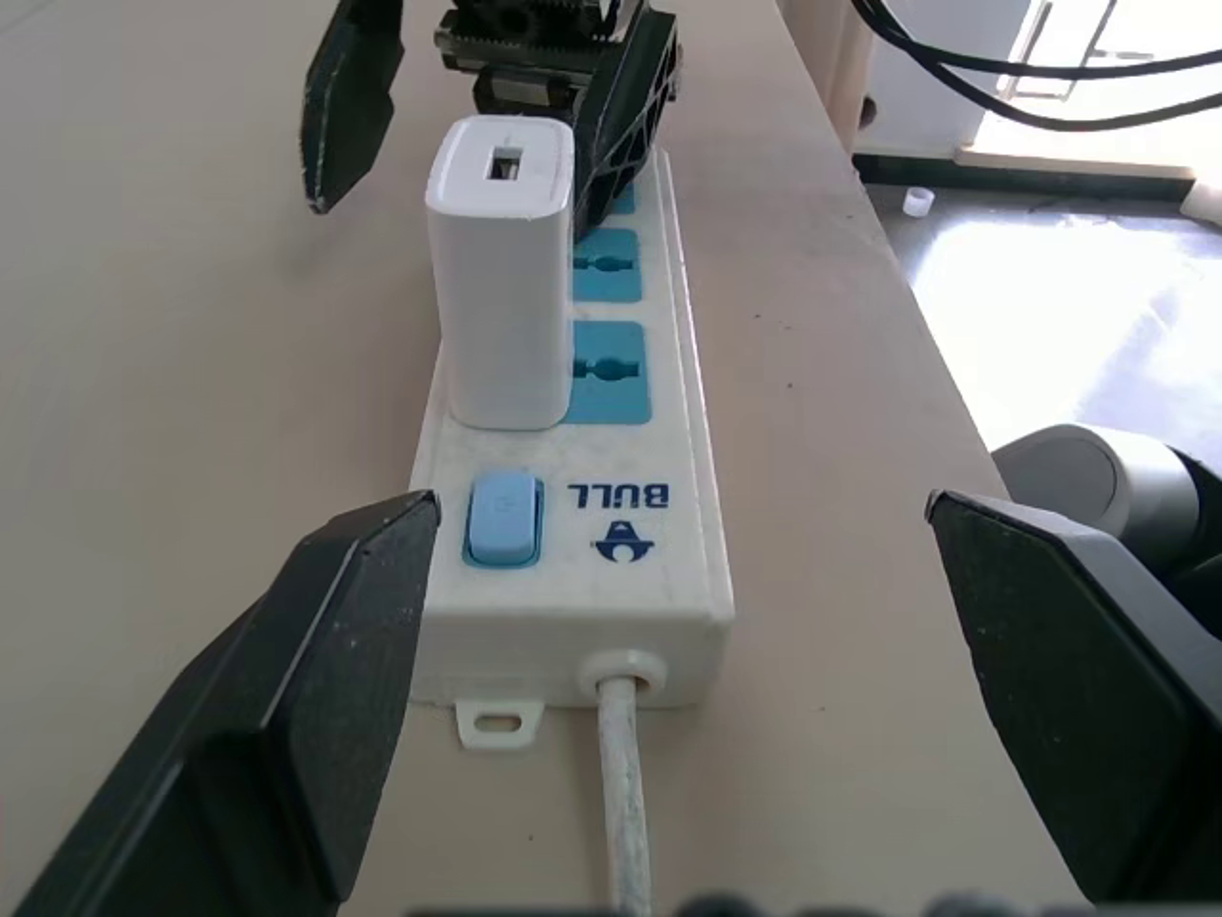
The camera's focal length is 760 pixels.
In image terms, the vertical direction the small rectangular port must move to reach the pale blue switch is down.
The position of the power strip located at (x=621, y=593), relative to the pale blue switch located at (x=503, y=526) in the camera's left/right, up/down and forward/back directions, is 20 millimetres to the right, 11 millimetres down and 4 millimetres back.
